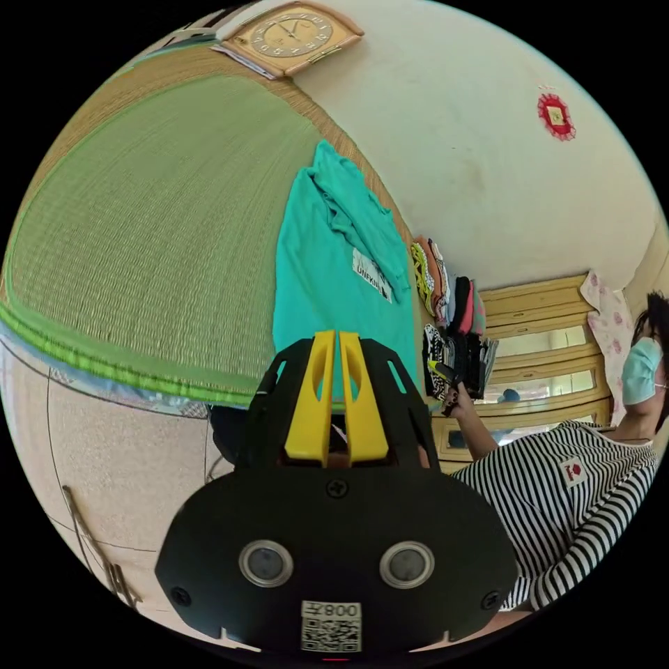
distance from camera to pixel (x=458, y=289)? It's about 4.8 feet away.
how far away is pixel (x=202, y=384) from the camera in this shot Somewhere near 0.7 feet.
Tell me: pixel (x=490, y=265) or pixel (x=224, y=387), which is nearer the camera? Should be pixel (x=224, y=387).
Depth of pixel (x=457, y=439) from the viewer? Roughly 5.3 feet from the viewpoint.
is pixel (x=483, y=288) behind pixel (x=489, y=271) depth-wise Yes
